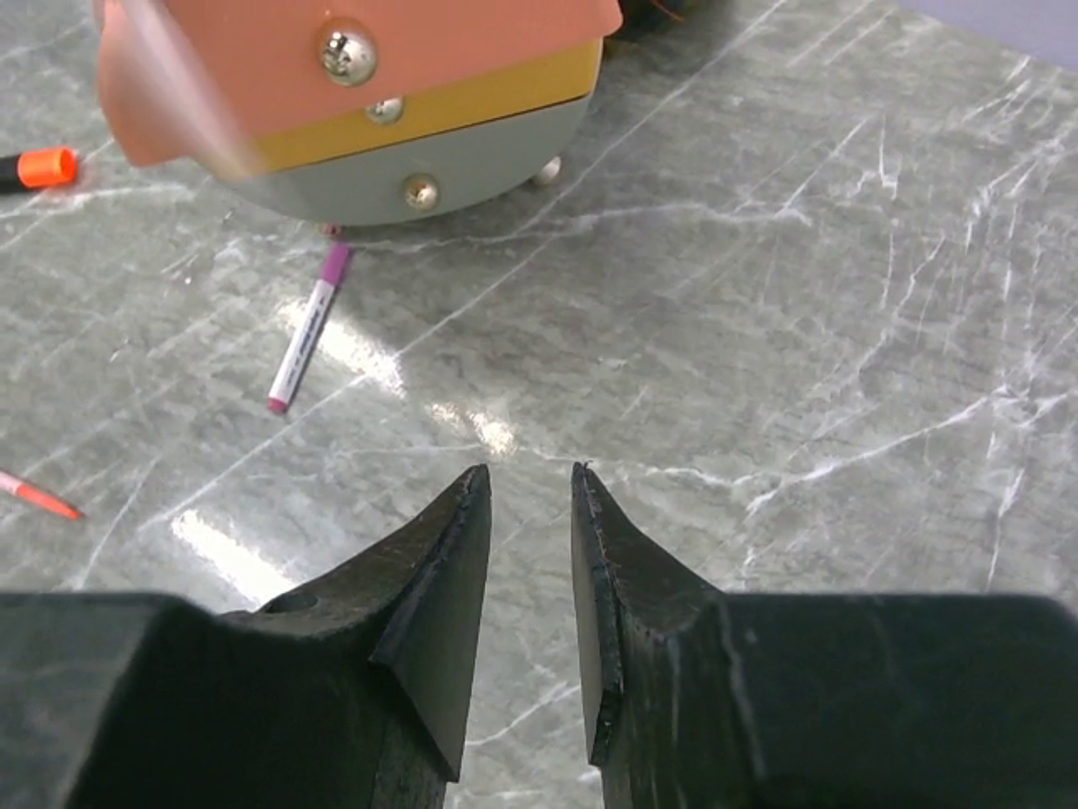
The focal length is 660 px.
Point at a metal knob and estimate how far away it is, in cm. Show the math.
Location: (349, 58)
Endpoints: (322, 58), (376, 58)
Apparent size = 376 - 322 = 54 px
Physical size ≈ 1.9 cm
Depth = focal length · physical size / apparent size = 660 · 1.9 / 54 = 23.2 cm
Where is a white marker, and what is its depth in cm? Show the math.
Location: (305, 337)
Endpoints: (273, 412), (344, 246)
Apparent size = √((344 - 273)² + (412 - 246)²) = 181 px
Physical size ≈ 12.3 cm
Depth = focal length · physical size / apparent size = 660 · 12.3 / 181 = 44.9 cm
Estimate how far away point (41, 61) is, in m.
0.536
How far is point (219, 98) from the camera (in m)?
0.259
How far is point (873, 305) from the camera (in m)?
0.421
